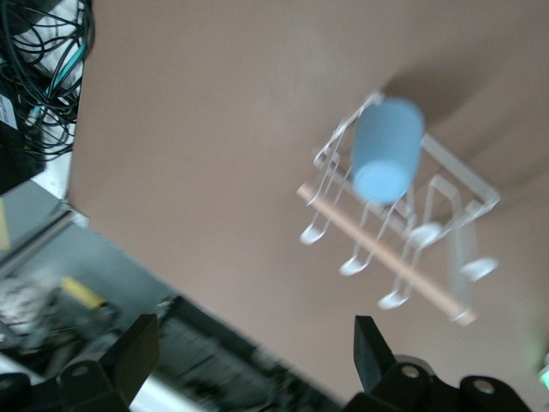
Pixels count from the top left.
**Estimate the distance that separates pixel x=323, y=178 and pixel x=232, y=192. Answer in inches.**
The distance is about 7.3in.

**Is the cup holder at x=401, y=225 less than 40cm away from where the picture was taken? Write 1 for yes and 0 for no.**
0

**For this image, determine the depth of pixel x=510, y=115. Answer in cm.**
Maybe 39.1cm.

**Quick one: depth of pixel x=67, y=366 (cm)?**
Somewhere near 10.6cm.

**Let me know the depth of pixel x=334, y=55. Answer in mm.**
Pixel x=334, y=55 sits about 418mm away.

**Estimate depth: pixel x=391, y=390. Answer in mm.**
It's 95mm away.

